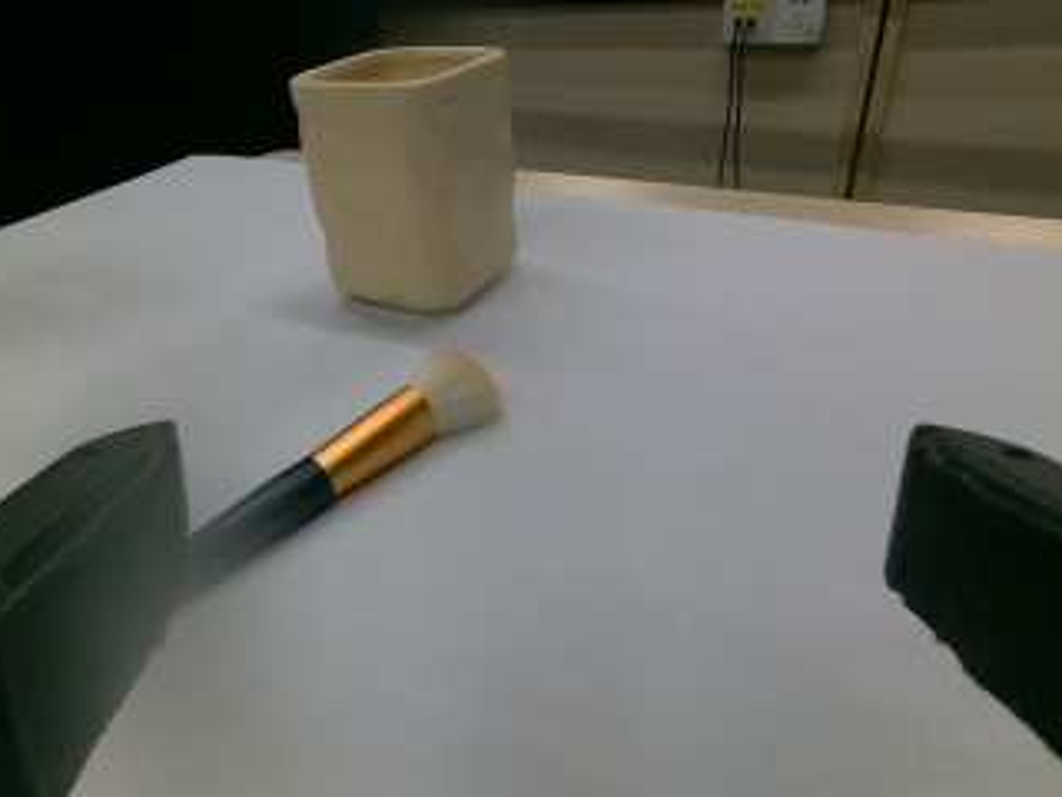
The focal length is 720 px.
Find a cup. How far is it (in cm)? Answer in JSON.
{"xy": [406, 107], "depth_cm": 29.2}
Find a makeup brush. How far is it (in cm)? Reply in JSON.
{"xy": [449, 403], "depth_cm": 26.6}
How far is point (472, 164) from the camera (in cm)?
32.5
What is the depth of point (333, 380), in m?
0.32
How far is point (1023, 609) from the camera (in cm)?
7.0
